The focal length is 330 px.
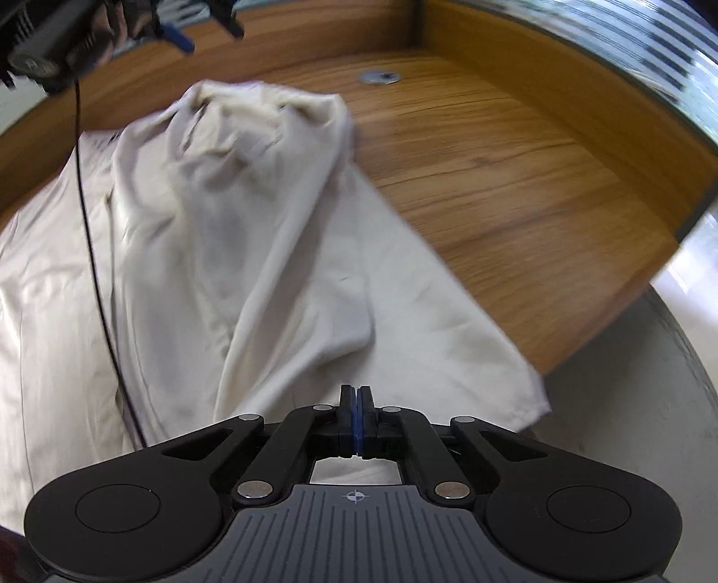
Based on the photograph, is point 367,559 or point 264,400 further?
point 264,400

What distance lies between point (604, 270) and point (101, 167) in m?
0.567

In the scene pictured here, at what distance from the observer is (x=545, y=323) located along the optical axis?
0.644 feet

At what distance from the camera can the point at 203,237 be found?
0.230 m

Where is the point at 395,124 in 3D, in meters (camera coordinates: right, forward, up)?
(0.043, 0.321, 0.199)

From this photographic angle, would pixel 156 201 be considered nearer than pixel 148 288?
No

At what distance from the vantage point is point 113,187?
0.285m

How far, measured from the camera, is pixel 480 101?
0.357m

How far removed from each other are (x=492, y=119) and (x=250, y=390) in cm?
38.1

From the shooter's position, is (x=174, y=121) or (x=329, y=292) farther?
(x=174, y=121)

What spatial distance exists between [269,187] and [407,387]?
19.0 centimetres

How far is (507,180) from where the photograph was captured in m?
0.269

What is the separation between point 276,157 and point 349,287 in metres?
0.159

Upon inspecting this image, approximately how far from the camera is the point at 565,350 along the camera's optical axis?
0.187m

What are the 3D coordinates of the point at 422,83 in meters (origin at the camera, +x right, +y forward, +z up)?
(0.094, 0.384, 0.314)

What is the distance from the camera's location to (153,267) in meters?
0.223

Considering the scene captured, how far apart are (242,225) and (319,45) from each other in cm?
42.8

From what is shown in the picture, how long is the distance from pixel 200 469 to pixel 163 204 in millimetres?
282

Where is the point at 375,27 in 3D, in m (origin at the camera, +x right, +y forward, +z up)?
(0.036, 0.431, 0.490)

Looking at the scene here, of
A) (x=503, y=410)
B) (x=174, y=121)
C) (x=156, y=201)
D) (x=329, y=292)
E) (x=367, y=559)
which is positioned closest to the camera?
(x=367, y=559)

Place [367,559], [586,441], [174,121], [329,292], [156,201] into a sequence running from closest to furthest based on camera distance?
1. [367,559]
2. [329,292]
3. [156,201]
4. [174,121]
5. [586,441]

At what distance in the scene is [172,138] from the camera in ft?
1.025

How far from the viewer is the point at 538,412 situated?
6.26 inches
